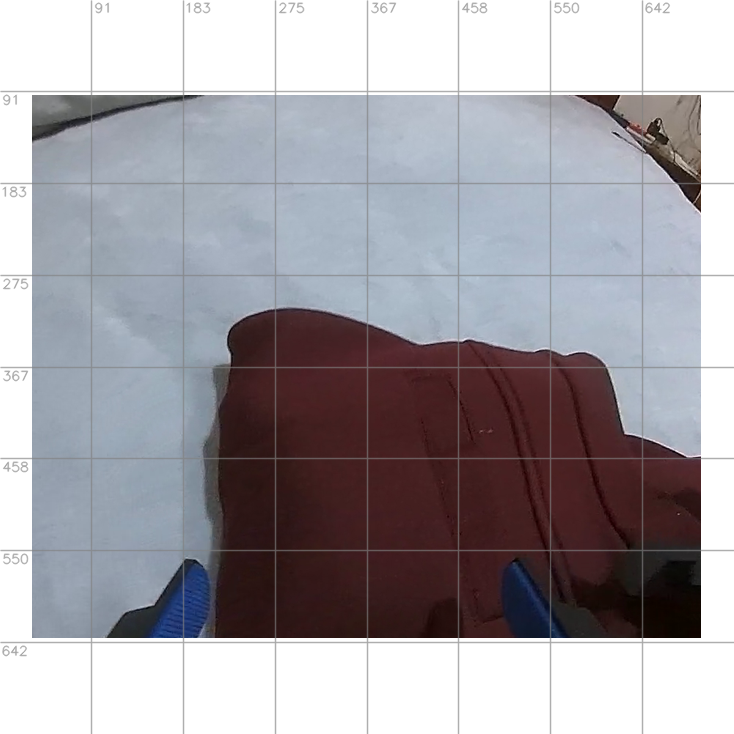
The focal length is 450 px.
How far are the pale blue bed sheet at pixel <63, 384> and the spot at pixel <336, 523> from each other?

~17.5 cm

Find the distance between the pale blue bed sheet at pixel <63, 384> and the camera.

~20.7 cm

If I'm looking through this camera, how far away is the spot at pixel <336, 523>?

~14.2 cm

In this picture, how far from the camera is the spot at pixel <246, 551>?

~14.9 cm

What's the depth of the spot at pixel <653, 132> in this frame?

~154.8 cm

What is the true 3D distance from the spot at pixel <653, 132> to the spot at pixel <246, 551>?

~226.3 cm

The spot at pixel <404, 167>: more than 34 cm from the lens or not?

Yes

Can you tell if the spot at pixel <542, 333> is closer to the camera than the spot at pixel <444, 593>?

No

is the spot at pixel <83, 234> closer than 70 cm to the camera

Yes

